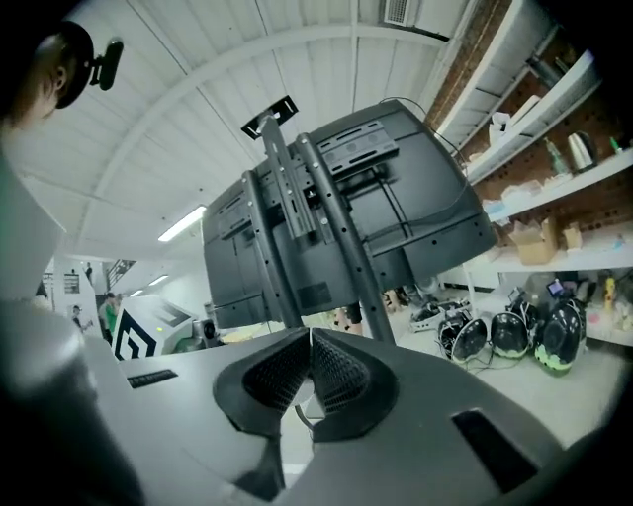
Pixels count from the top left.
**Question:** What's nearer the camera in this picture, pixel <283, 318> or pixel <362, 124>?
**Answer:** pixel <283, 318>

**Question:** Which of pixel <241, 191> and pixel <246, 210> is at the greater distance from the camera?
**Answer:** pixel <241, 191>

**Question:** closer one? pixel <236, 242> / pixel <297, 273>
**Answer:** pixel <297, 273>

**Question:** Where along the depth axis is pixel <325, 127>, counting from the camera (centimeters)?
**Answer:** 52.2 centimeters

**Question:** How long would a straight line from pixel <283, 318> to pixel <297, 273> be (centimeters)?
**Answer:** 14.1 centimeters

